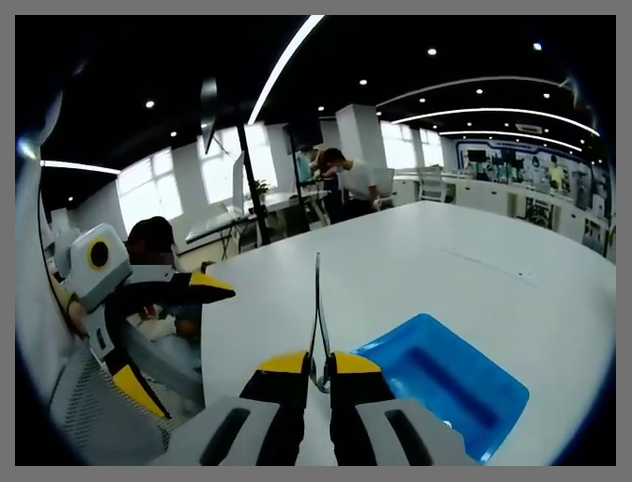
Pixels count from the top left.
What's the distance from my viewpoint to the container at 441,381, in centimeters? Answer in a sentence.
Measured from the camera, the container at 441,381 is 15.2cm away.

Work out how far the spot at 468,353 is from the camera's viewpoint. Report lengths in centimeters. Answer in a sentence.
The spot at 468,353 lies at roughly 13.4cm from the camera.

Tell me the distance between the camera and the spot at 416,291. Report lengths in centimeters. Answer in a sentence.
The picture puts the spot at 416,291 at a depth of 31.4cm.

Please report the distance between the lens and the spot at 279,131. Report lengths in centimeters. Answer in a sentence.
The distance between the lens and the spot at 279,131 is 381.0cm.

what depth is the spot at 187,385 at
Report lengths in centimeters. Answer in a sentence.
Seen from the camera, the spot at 187,385 lies at a depth of 17.8cm.

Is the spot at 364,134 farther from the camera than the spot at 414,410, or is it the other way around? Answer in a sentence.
Of the spot at 364,134 and the spot at 414,410, the camera is farther from the spot at 364,134.

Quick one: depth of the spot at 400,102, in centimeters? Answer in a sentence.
The spot at 400,102 is at a depth of 319.8cm.

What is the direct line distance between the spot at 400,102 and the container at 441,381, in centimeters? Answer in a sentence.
In the real scene, the spot at 400,102 and the container at 441,381 are separated by 504.3cm, point to point.

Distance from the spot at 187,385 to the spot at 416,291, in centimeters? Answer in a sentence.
Measured point to point, the spot at 416,291 and the spot at 187,385 are 38.6cm apart.

